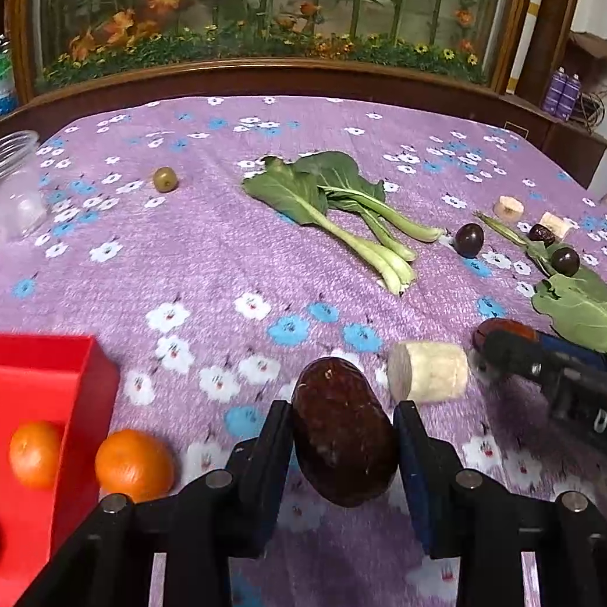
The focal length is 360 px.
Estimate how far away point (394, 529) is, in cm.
13.2
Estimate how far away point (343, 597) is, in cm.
11.0
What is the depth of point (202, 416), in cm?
15.6
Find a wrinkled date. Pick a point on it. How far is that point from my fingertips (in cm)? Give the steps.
Where the fingertips would meet: pixel (343, 410), depth ≈ 13.1 cm
Wrinkled date: pixel (343, 433), depth ≈ 9.9 cm
Ahead = object depth − fingertip depth = 9.9 − 13.1 = -3.2 cm
Right of the fingertips ≈ 0.0 cm
Down from the fingertips ≈ -0.1 cm
Distance = √(ahead² + right² + down²) = √((-3.2)² + 0.0² + (-0.1)²) = 3.2 cm
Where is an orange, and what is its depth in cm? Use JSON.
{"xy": [133, 462], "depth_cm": 11.2}
